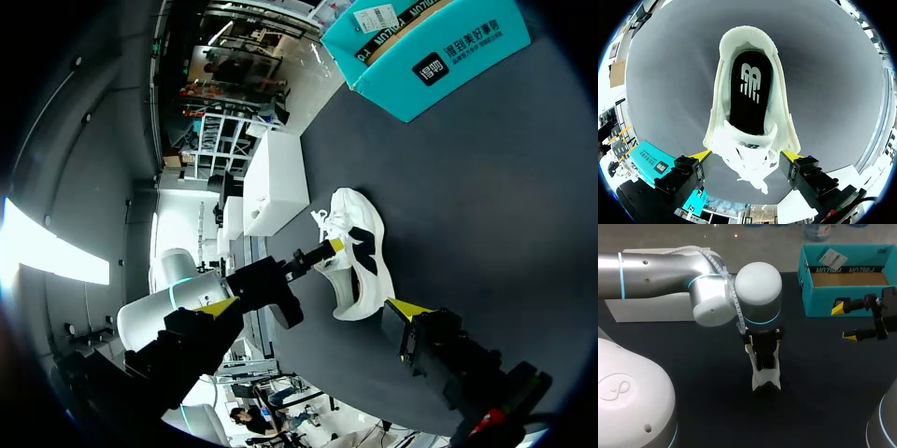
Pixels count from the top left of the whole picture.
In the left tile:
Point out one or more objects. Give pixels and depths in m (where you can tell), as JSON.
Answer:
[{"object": "open shoebox", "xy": [430, 56]}, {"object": "shoe", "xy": [359, 266], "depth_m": 0.339}]

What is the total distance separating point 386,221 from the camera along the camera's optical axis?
1.258 feet

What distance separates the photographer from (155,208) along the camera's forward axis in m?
3.78

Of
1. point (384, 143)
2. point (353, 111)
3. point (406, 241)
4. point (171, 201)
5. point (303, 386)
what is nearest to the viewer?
point (406, 241)

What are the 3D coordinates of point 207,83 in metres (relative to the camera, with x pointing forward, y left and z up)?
(2.376, 1.877, 2.628)

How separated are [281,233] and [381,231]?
1.772 feet

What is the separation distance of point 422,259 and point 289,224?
1.827ft

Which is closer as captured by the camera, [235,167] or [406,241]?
[406,241]

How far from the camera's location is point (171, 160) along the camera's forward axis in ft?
12.21

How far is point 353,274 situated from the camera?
0.41 m

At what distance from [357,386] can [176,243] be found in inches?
192.95

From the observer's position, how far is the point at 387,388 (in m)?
0.32

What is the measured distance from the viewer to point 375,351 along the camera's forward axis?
14.80 inches

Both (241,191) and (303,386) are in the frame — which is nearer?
(303,386)

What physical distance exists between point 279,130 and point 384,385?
11.793ft

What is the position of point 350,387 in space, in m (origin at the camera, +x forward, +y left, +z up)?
(0.426, -0.106, -0.459)

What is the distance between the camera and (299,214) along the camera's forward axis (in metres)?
0.71

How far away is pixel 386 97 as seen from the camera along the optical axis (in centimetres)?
26.3
